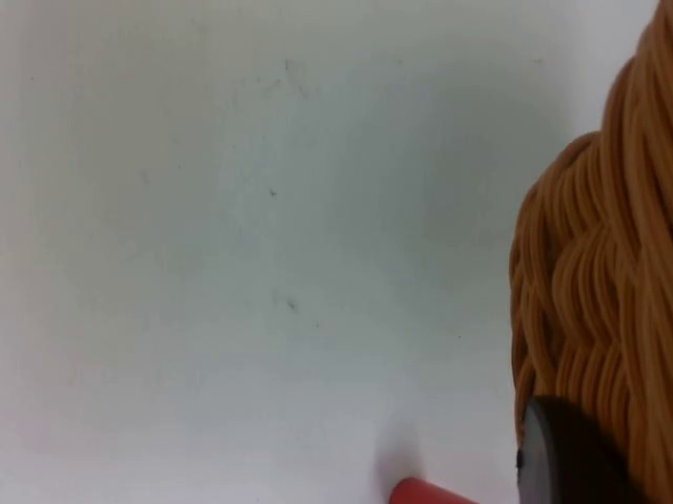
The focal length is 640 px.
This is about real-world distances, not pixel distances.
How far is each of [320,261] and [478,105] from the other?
0.162 m

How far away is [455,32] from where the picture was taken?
0.420 metres

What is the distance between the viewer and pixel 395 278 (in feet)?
1.232

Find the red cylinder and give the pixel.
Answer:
[427,491]

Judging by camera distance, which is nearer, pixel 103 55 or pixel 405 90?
pixel 103 55

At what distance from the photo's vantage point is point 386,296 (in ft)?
1.216

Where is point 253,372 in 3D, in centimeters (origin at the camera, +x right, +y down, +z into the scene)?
(-4.4, 5.5, 32.5)

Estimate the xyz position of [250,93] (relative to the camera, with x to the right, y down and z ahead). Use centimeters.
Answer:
(-4.8, -9.0, 34.3)

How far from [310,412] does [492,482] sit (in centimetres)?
13.2

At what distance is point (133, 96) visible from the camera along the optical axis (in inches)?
12.26

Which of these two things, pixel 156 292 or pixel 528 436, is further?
pixel 156 292

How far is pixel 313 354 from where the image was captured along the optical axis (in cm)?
34.3

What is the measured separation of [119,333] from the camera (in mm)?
296

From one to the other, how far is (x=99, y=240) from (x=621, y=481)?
248 millimetres

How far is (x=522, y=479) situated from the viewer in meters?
0.114

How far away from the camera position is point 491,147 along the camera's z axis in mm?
426

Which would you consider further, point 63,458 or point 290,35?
point 290,35

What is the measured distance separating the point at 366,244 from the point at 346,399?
88 millimetres
